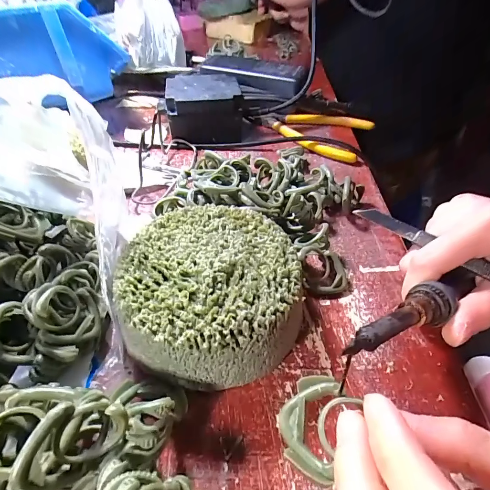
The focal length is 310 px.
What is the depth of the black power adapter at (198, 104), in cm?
34.7
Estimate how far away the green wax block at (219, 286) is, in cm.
18.1
